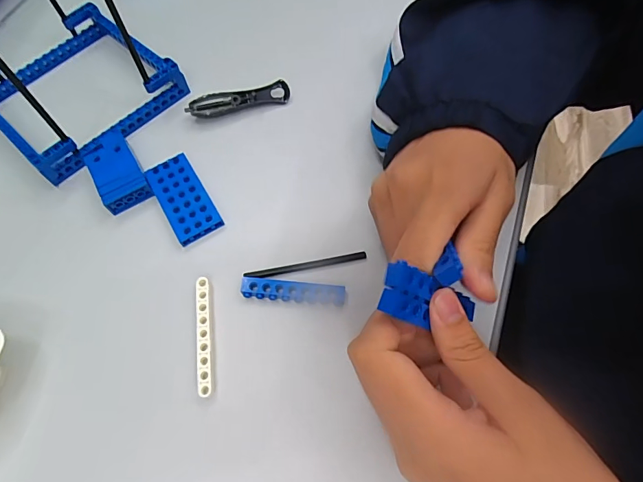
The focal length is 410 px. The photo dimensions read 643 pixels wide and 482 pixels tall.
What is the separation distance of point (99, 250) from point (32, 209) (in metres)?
0.068

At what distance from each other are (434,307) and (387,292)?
0.079 ft

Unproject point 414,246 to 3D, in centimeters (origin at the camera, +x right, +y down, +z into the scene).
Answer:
(4.2, 0.3, 18.7)

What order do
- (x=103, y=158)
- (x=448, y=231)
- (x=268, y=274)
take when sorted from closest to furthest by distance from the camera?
(x=448, y=231) < (x=268, y=274) < (x=103, y=158)

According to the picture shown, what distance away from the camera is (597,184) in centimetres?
25.3

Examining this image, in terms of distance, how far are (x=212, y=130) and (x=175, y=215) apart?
83 millimetres

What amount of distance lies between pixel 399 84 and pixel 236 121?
130mm

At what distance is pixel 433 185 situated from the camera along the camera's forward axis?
0.192 m

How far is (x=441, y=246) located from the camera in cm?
18.6

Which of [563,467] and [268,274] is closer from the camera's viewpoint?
[563,467]

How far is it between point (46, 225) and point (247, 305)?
0.545ft

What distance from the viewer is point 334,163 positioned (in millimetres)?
306

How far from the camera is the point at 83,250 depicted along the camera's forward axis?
0.932 feet

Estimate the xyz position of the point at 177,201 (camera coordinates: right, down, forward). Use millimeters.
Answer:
(-100, -27, 284)

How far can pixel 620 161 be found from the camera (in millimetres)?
239

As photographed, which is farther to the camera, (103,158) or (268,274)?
(103,158)

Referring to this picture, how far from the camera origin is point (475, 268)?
186mm

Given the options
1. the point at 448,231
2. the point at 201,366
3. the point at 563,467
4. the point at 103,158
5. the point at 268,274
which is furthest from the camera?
the point at 103,158

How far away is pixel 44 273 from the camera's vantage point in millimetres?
278

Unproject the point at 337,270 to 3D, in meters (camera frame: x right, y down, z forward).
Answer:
(0.010, 0.019, 0.262)

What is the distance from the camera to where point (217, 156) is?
0.307m

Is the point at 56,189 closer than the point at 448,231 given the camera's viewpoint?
No

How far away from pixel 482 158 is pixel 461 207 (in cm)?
3.1
